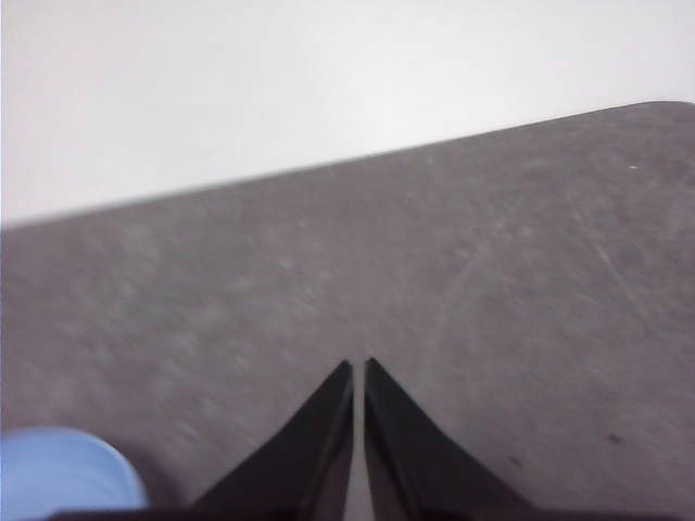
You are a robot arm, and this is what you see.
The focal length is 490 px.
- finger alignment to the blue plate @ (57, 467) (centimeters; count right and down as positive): [-17.2, 14.1]
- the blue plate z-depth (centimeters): 28.1
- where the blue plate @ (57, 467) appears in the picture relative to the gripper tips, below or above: below
